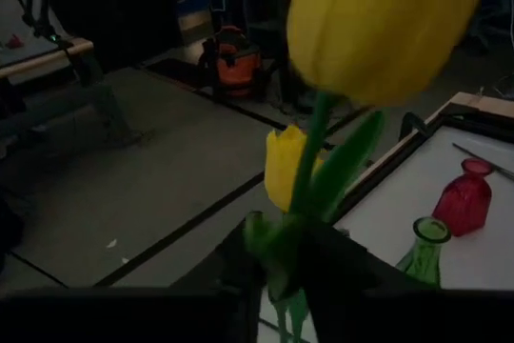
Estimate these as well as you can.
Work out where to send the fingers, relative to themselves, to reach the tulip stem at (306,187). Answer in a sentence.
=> 0.7cm to the right, 1.7cm up and 0.3cm back to get there.
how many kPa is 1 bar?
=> 1 bar is 100 kPa.
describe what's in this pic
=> A dim workshop view from a gripper shows yellow tulips up close, with a green and a red glass bottle on a white tabletop at right and an orange and black machine on the floor behind.
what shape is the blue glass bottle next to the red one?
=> That bottle is green, not blue, and it has a narrow neck with a flared rim.
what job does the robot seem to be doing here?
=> handling tulips, probably to put in a vase
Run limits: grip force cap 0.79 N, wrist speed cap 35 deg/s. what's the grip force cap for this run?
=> The grip force cap is 0.79 N.
